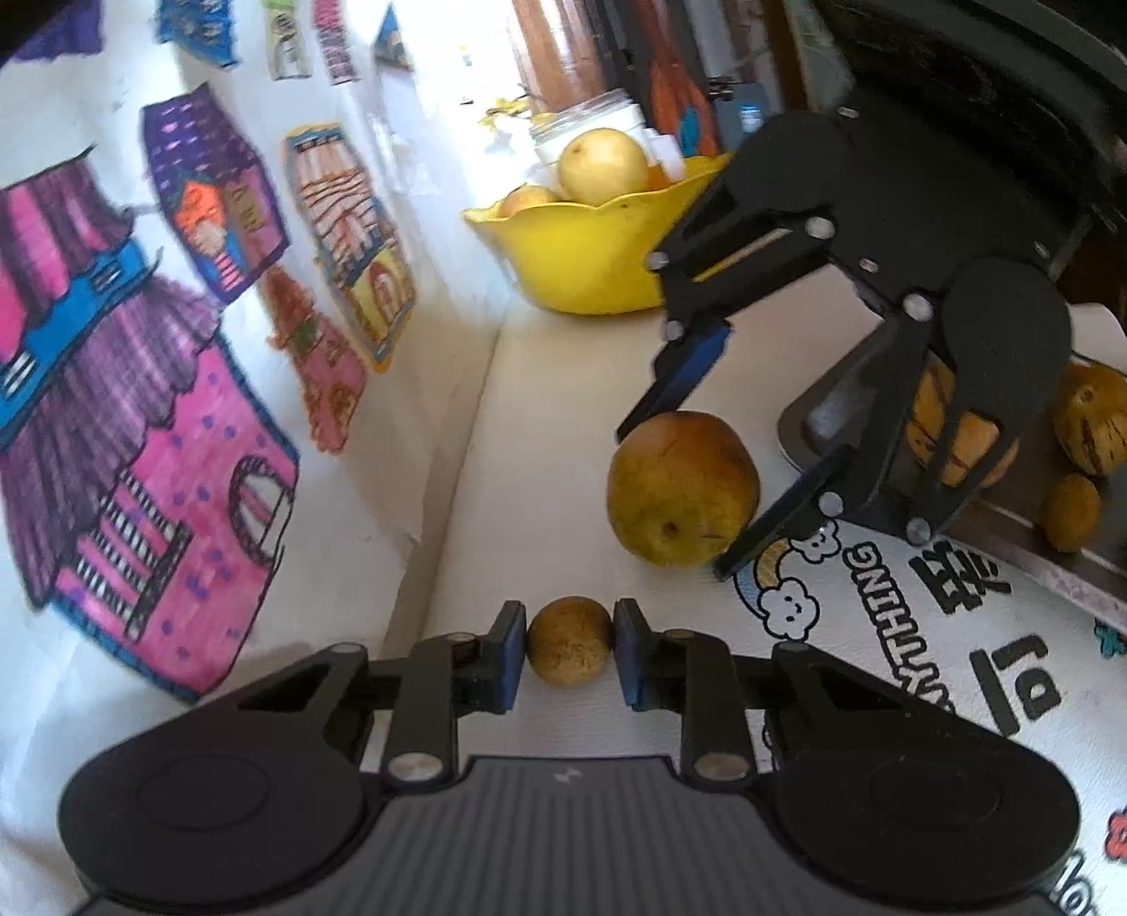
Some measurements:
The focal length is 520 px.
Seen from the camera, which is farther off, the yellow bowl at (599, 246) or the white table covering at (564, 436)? The farther one is the yellow bowl.
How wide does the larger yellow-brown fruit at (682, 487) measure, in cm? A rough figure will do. Approximately 5 centimetres.
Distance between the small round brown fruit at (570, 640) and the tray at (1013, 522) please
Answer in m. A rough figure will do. The distance is about 0.17 metres.
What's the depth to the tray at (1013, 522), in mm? Around 145 millimetres.
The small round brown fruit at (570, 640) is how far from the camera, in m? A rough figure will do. 0.14 metres.
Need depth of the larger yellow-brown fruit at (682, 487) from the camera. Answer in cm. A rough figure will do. About 15 centimetres.
